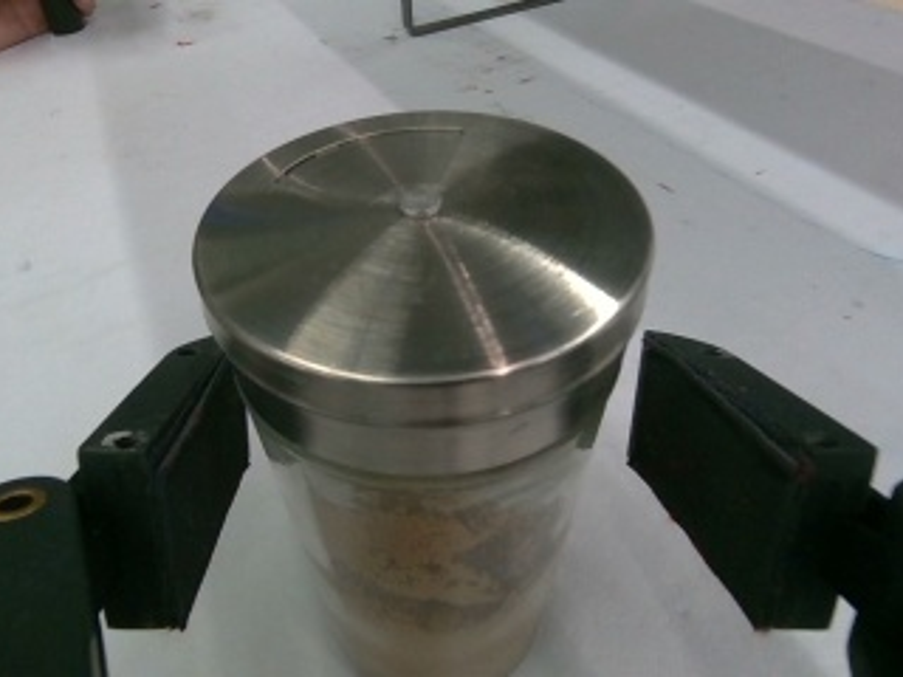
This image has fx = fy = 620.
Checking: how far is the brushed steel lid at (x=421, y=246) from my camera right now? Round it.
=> 6 cm, roughly.
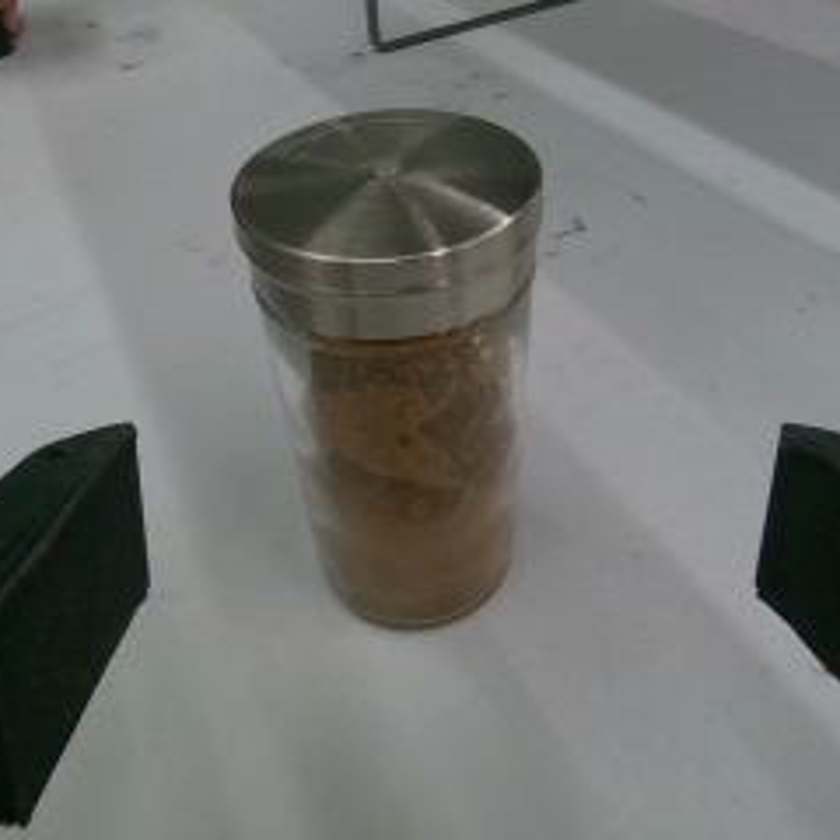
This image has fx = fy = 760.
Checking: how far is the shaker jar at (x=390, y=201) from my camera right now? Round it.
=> 11 cm, roughly.
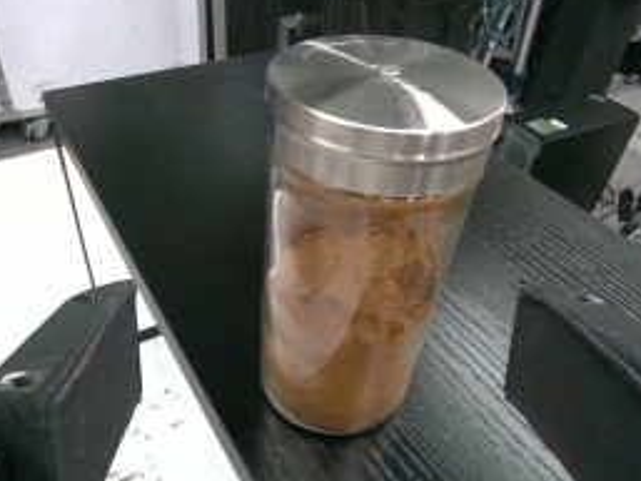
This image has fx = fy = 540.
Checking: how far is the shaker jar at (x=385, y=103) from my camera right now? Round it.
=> 10 cm, roughly.
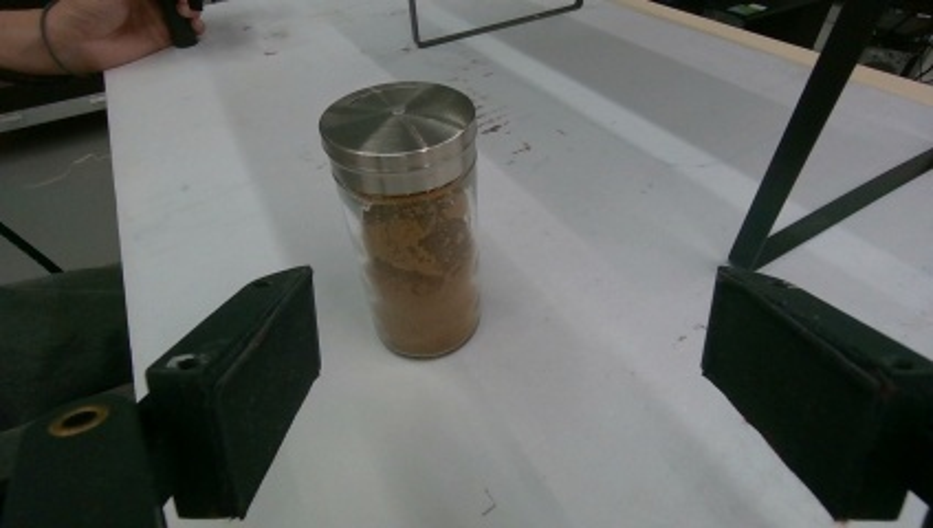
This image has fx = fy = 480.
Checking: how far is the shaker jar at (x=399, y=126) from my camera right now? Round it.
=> 14 cm, roughly.
